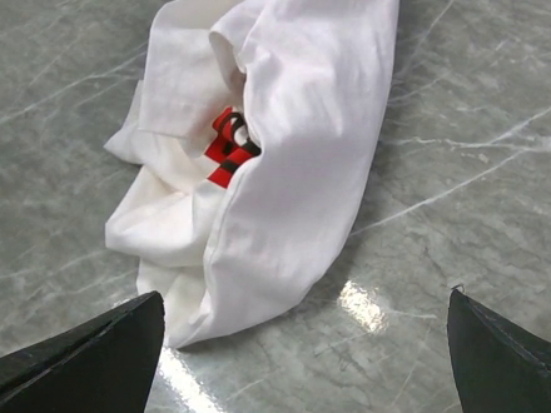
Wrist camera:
The off-center distance of the cloth near (287,41) from the gripper centerline is 0.020 m left.
The cloth near (287,41) lies ahead of the gripper tips, along the gripper axis, by 0.247 m.
